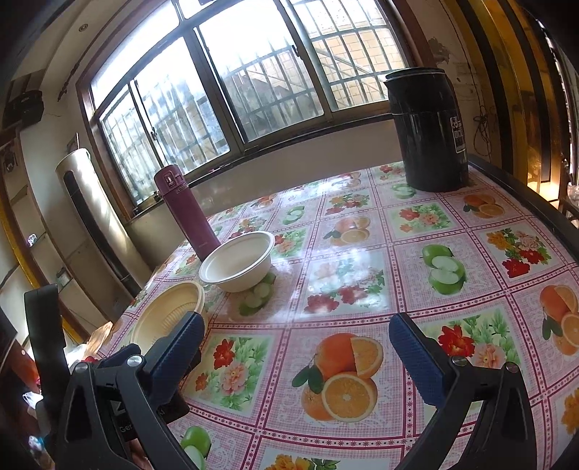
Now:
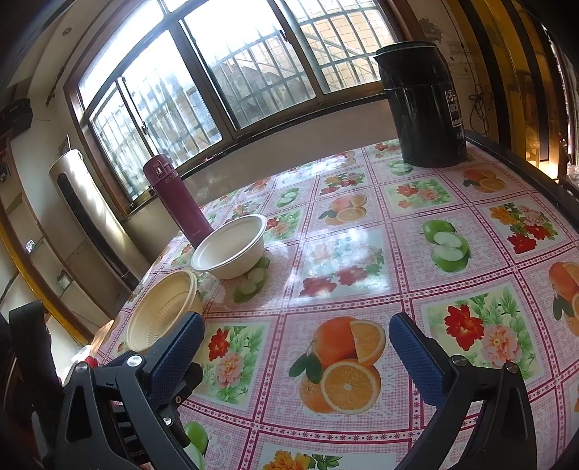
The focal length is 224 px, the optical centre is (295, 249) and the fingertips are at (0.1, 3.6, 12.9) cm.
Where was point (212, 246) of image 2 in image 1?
[220, 259]
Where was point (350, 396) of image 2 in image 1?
[349, 406]
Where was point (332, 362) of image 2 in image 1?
[332, 374]
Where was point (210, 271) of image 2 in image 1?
[217, 284]
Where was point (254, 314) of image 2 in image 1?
[259, 327]
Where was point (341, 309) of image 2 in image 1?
[342, 326]
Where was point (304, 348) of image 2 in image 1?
[307, 361]
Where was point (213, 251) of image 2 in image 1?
[221, 265]
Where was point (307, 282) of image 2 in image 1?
[311, 299]
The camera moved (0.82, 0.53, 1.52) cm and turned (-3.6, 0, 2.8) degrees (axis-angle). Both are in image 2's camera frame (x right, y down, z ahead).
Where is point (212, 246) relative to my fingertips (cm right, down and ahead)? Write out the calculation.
Same point in image 1: (220, 259)
Lens distortion: small
Without the rotation = (220, 259) rotated by (3.6, 0, -2.8) degrees = (220, 249)
Parallax in x = 220 - 212 = 8 px, too small to triangulate
Estimated depth: about 35.6 cm
Right of the camera: about -13.7 cm
Down from the camera: about -0.5 cm
Offset = (right, down, depth) - fingertips = (-13.7, -0.5, 35.6) - (0.1, 3.6, 12.9) = (-13.8, -4.1, 22.7) cm
Would closing now pinch that exact spot? no
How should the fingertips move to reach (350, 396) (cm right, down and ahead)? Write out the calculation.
Same point in image 1: (349, 406)
Lens distortion: too large to triangulate
Estimated depth: about 13.6 cm
Right of the camera: about 4.1 cm
Down from the camera: about 10.9 cm
Offset = (right, down, depth) - fingertips = (4.1, 10.9, 13.6) - (0.1, 3.6, 12.9) = (4.0, 7.3, 0.7) cm
Would closing now pinch that exact spot? no
